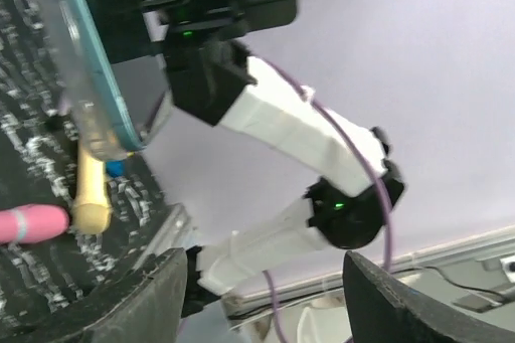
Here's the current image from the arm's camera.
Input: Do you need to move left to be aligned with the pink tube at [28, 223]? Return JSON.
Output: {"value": true}
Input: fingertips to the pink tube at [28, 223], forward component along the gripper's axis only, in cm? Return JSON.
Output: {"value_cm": 18.5}
